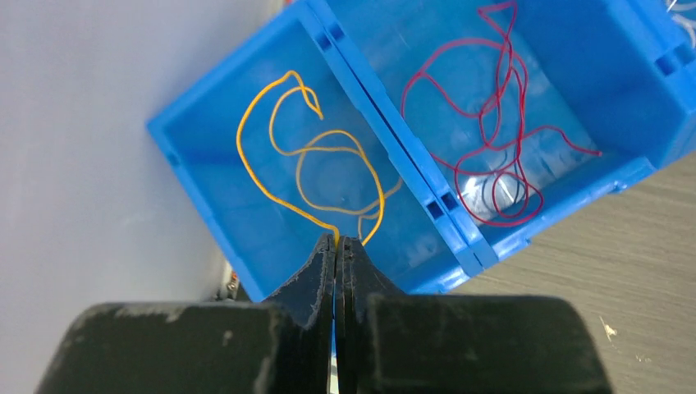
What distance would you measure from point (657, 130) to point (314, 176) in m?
0.27

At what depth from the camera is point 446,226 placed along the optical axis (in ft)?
0.75

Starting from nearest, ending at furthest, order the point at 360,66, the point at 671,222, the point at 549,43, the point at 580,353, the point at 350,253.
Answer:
1. the point at 580,353
2. the point at 350,253
3. the point at 360,66
4. the point at 549,43
5. the point at 671,222

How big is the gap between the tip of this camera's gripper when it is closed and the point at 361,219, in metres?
0.20

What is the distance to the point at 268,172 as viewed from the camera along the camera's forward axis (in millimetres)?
366

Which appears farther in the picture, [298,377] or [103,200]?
[103,200]

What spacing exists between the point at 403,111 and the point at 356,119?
46mm

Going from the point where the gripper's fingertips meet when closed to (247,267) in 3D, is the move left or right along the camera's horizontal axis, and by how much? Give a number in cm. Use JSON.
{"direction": "left", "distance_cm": 7.0}

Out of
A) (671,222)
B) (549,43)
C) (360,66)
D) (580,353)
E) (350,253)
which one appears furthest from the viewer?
(671,222)

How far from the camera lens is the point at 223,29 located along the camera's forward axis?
324 mm

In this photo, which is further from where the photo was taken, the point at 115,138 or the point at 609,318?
the point at 609,318

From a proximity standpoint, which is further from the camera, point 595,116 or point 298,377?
point 595,116

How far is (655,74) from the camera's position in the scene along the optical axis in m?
0.20

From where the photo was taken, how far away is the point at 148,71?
25.6cm

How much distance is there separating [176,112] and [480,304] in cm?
27.9

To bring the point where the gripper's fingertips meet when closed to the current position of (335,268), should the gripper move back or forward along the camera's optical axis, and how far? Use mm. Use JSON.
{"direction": "back", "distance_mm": 45}

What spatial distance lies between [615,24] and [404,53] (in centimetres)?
16.6

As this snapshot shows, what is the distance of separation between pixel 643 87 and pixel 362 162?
216 mm

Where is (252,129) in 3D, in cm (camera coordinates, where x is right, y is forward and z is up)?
(-9.5, 35.3, 6.8)

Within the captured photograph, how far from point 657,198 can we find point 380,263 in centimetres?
24.8

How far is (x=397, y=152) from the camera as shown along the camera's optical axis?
0.23 meters

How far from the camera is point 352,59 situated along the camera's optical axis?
236mm

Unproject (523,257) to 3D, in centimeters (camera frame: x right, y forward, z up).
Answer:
(16.2, 32.6, -5.5)

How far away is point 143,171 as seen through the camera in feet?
0.90

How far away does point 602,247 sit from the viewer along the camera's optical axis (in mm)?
313

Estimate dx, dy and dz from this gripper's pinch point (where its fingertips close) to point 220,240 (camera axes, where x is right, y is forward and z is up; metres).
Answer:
(-0.090, 0.108, -0.013)

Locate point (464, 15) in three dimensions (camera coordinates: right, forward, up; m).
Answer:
(0.105, 0.319, 0.165)
